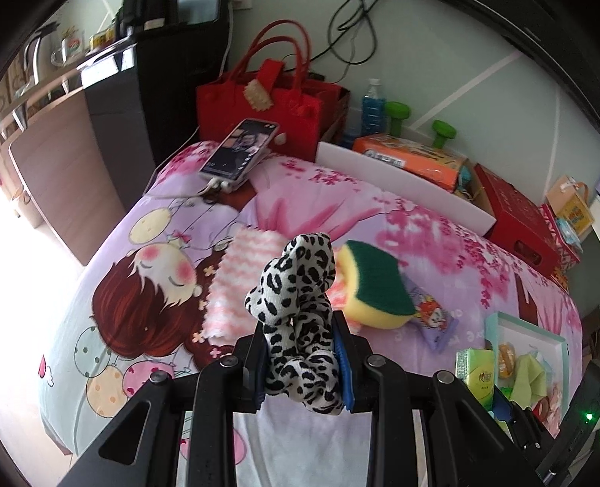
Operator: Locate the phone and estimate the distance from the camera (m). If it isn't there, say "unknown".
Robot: (241, 153), 0.359 m
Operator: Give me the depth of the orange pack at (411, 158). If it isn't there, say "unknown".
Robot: about 0.409 m
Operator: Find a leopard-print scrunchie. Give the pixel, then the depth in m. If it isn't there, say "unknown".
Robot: (296, 301), 0.092 m
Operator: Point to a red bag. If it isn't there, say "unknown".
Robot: (262, 107)
